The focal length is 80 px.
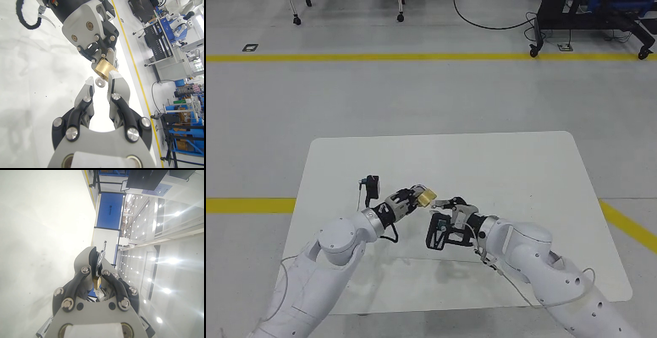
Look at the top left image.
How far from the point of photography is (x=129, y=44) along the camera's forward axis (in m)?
2.22

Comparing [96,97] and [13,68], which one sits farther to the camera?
[96,97]

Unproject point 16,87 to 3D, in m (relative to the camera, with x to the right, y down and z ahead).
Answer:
(-0.201, 0.011, 0.179)

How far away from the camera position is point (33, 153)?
0.17 metres

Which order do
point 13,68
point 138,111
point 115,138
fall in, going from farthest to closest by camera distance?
point 138,111 > point 13,68 > point 115,138

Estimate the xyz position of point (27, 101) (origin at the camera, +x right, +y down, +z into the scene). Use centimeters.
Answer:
(-17.7, 4.4, 18.6)

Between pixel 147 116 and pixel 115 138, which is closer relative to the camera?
pixel 115 138

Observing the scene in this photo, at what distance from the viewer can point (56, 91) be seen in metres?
0.23

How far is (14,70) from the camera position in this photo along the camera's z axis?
182 mm

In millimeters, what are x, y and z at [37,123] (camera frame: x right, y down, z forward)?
(-152, 95, 188)

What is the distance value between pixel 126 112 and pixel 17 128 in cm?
23.6

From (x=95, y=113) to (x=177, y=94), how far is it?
525.0 cm

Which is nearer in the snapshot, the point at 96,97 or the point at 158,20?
the point at 96,97

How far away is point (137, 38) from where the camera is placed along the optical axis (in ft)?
9.19

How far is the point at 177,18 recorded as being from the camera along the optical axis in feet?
7.22

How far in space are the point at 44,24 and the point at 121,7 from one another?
359.4 centimetres

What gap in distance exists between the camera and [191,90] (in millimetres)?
4034

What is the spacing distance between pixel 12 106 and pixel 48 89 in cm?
8.3

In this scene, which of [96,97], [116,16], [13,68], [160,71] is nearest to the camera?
[13,68]

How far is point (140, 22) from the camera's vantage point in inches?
146.27

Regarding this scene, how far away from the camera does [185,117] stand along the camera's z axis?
2163mm

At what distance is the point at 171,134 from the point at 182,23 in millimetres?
3136

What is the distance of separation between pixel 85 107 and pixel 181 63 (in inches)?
133.30
